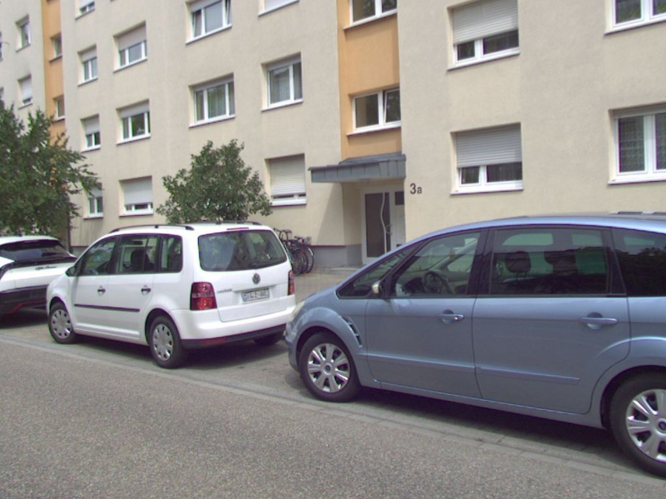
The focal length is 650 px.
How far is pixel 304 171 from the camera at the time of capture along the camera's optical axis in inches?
720

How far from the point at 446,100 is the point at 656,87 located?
443 cm

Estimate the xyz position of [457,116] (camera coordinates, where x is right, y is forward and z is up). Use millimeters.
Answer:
(2790, 14637, 2913)

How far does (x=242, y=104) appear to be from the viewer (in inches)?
776

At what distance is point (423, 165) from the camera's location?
15.3 m

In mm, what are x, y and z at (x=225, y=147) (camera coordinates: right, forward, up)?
(-2867, 17265, 2659)

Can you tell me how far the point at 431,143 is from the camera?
1514 cm

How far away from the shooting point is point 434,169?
1509 centimetres

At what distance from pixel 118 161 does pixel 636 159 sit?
1892cm

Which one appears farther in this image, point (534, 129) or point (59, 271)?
point (534, 129)

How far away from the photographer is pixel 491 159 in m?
14.6

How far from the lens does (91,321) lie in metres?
8.66

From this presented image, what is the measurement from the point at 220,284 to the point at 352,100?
437 inches

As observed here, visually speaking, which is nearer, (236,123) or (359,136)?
(359,136)

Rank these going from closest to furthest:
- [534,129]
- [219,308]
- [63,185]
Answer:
[219,308] → [534,129] → [63,185]

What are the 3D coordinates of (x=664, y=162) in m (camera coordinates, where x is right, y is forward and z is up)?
(6.01, 12.00, 1.53)

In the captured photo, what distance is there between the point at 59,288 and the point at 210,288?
3129 millimetres

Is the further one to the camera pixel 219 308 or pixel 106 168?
pixel 106 168

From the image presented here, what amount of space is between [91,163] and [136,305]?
20.7m

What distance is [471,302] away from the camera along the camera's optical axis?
16.0 ft

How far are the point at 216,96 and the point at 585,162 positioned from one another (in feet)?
42.6

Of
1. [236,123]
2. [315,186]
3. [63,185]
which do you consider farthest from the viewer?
[63,185]

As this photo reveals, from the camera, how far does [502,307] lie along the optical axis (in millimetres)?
4739
